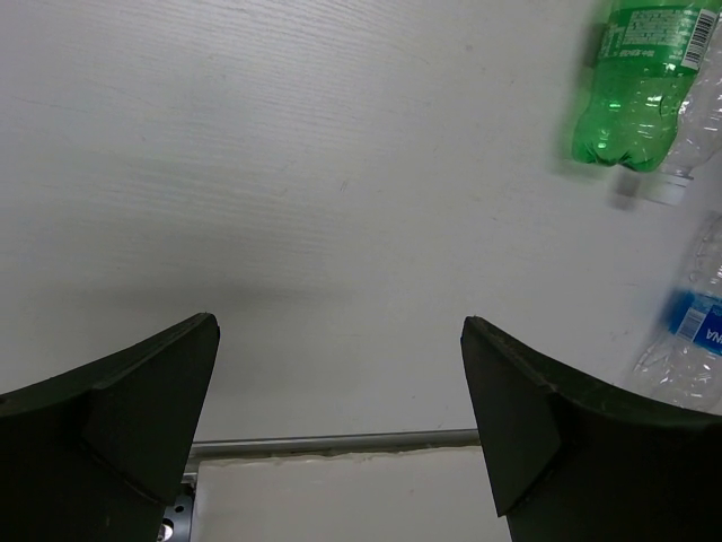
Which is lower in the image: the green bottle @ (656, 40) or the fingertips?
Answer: the fingertips
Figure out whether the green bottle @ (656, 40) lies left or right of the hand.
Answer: right
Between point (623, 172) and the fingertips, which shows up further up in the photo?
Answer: point (623, 172)
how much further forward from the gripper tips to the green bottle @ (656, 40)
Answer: 20.4 centimetres
